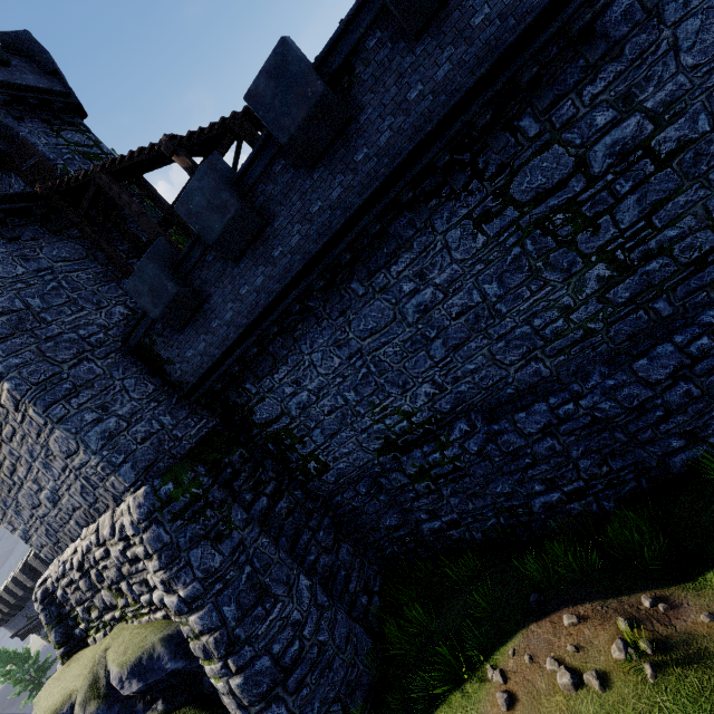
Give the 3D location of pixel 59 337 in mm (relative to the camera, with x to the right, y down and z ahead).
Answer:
(-8569, -563, 10289)

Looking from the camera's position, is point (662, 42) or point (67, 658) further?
point (67, 658)

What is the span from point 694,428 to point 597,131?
6.84 metres

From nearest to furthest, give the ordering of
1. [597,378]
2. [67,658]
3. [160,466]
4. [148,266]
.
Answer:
1. [597,378]
2. [148,266]
3. [160,466]
4. [67,658]

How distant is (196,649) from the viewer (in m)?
8.84

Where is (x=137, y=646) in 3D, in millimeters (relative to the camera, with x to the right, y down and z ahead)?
(-6059, 8002, 9867)

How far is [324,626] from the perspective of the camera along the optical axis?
30.3 ft

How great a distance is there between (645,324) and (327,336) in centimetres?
777

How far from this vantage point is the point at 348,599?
10.9m

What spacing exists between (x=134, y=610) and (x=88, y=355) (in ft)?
26.0

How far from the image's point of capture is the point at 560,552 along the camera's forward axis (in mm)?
8414

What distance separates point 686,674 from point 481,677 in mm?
3486

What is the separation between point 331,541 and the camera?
1191 cm

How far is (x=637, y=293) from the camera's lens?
803 centimetres

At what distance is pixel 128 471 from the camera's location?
977cm

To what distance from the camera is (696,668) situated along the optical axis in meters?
5.21

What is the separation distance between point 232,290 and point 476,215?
6.48 metres

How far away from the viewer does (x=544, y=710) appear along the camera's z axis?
598 centimetres

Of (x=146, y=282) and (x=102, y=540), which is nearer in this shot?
(x=146, y=282)

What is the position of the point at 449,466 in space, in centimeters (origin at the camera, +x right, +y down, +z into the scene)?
(268, 320, 1041)

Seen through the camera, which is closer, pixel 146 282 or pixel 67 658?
pixel 146 282

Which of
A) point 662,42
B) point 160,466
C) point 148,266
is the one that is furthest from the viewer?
point 160,466

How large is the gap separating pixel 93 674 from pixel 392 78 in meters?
17.9
